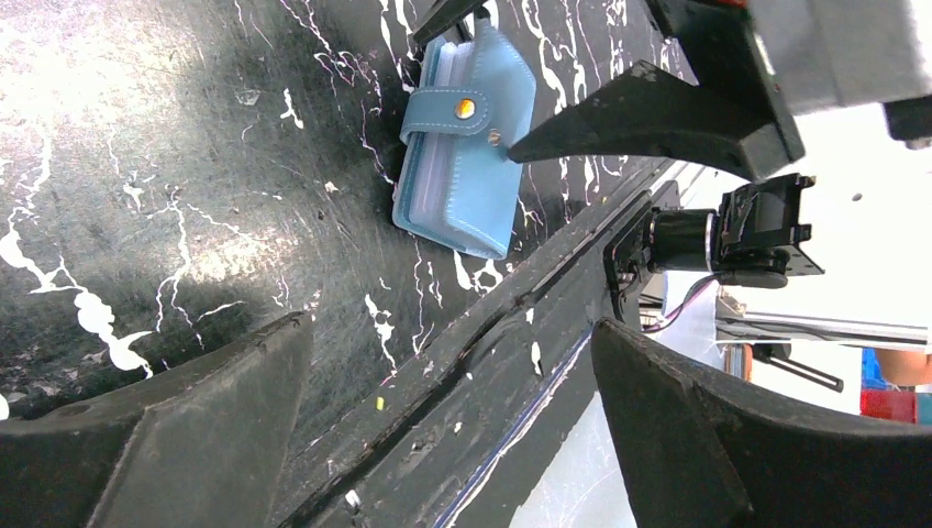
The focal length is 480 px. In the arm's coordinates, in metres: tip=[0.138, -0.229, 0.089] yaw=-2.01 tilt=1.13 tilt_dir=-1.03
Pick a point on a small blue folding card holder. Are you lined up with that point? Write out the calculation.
Small blue folding card holder: pixel (470, 103)
Going straight down, the gripper lands at: (307, 306)
Error right in the picture: about 0.052 m
Error up in the picture: about 0.087 m
Picture right, in the arm's axes = (cos(yaw), sin(yaw)) = (cos(-2.01), sin(-2.01)) = (-0.425, -0.905)
Picture up, in the arm's axes = (-sin(yaw), cos(yaw)) = (0.905, -0.425)
Move = error right * picture right + error up * picture up = 0.052 * (-0.425, -0.905) + 0.087 * (0.905, -0.425) = (0.057, -0.084) m
Target = tip + move = (0.138, -0.229) + (0.057, -0.084) = (0.195, -0.313) m
Distance to move = sqrt(0.057^2 + (-0.084)^2) = 0.102 m
Lined up (within 0.02 m)? 0.102 >= 0.02, so no
